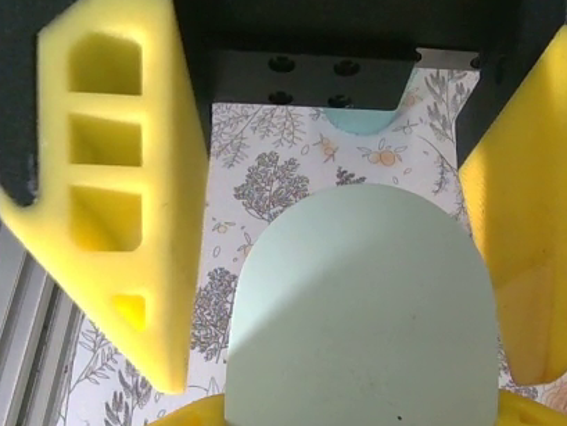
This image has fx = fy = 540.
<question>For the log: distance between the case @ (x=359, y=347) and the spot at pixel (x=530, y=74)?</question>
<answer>Close to 6.1 cm.</answer>
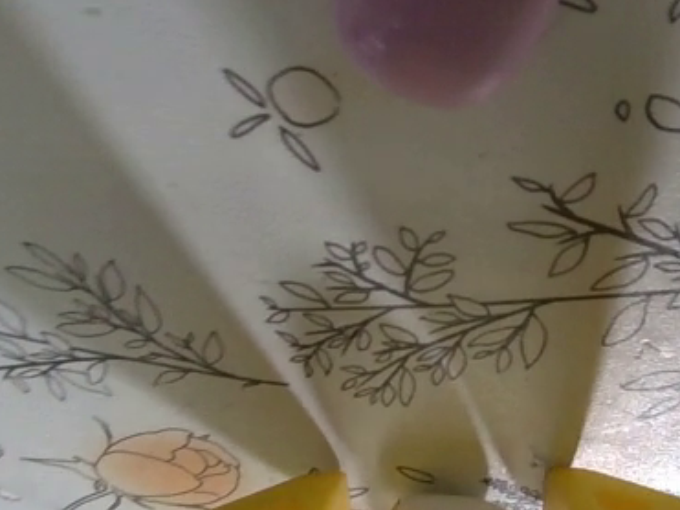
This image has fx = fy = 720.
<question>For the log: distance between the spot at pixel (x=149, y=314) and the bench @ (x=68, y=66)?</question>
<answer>Close to 2.8 cm.</answer>
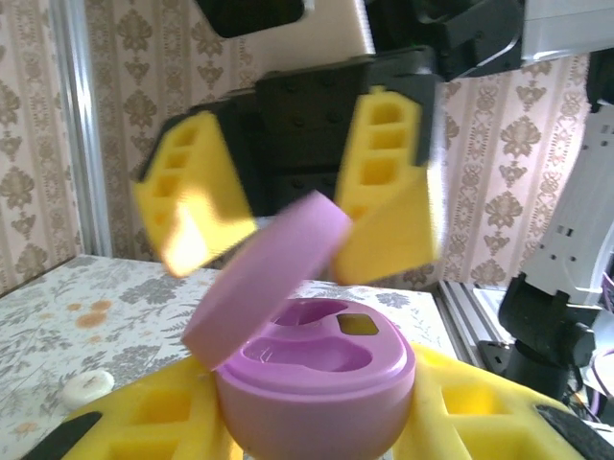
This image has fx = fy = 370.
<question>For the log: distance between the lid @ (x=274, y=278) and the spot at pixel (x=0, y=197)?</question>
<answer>Close to 71.8 cm.</answer>
